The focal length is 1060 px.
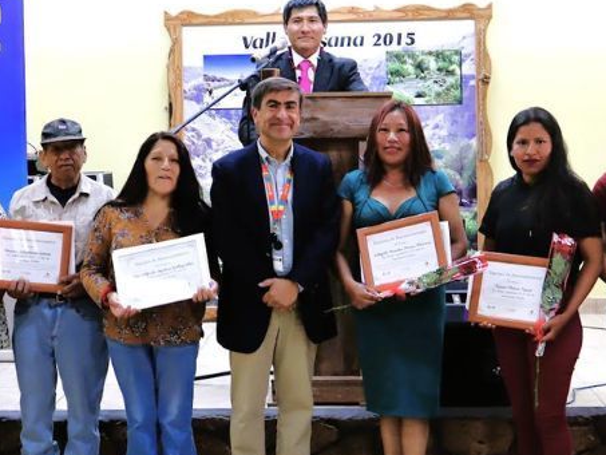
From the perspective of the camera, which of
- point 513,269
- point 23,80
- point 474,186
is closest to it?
point 513,269

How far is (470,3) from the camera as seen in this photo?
22.6 ft

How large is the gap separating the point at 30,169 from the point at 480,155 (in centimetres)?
286

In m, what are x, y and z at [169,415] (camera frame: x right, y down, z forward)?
(-0.45, 0.64, 3.58)

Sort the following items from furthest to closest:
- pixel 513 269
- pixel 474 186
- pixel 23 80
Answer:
pixel 474 186, pixel 23 80, pixel 513 269

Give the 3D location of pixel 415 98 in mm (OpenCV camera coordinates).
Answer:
(727, -836, 6862)

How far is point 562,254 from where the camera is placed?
3309 mm

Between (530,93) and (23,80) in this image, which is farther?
(530,93)

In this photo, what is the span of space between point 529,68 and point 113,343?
4.27 metres

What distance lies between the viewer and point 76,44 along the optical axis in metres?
7.03

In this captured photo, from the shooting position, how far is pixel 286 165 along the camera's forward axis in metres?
3.51

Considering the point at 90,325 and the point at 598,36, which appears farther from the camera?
the point at 598,36

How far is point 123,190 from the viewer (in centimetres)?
356

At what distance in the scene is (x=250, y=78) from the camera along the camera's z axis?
4064mm

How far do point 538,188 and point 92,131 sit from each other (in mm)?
4270

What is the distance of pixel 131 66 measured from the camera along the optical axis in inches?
277

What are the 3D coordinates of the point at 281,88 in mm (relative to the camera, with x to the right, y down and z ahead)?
(-69, -446, 3412)

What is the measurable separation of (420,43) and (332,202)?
3.54 metres

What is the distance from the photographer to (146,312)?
3.52m

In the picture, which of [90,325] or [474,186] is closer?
[90,325]

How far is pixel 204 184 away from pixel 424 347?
12.4 feet

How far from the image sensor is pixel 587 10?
693 centimetres

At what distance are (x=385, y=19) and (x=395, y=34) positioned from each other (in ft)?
0.37
